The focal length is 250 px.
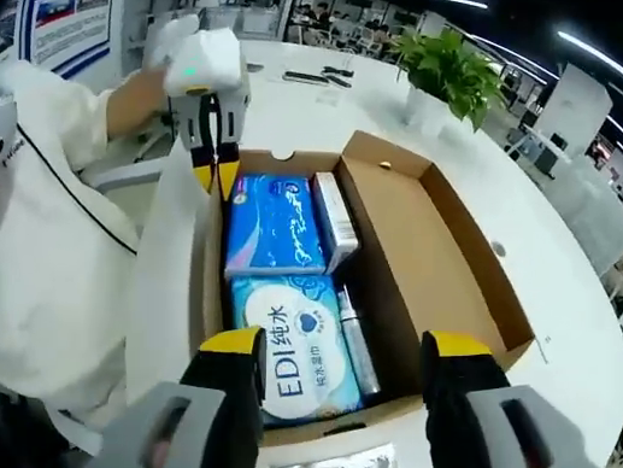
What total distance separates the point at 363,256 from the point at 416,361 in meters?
0.120

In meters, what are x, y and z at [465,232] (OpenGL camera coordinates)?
(0.205, 0.000, -0.295)

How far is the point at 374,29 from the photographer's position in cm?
393.9

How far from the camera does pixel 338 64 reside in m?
1.044

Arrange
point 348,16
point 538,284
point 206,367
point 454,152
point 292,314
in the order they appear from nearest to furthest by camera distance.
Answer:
point 206,367 < point 292,314 < point 538,284 < point 454,152 < point 348,16

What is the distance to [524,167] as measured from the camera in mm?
2584

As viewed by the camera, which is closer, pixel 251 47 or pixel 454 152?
pixel 454 152

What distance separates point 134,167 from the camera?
46.5 centimetres

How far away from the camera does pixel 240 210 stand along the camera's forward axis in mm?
268

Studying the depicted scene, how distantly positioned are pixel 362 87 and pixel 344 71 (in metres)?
0.166

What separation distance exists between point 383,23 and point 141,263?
19.318 ft

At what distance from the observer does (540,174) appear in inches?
104.27

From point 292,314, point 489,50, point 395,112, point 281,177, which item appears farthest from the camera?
point 489,50

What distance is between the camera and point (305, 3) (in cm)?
366.1

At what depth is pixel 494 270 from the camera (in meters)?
0.249

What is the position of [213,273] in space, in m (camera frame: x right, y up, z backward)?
(-0.088, -0.036, -0.215)

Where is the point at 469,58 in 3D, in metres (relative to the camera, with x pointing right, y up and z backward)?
(0.412, 0.468, -0.457)

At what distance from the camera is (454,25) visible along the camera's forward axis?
10.612 ft

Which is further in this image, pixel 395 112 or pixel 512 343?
pixel 395 112

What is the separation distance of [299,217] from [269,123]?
0.336m

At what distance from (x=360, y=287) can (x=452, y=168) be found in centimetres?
49.3

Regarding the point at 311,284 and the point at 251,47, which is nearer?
the point at 311,284

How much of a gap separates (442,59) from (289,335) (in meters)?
0.701
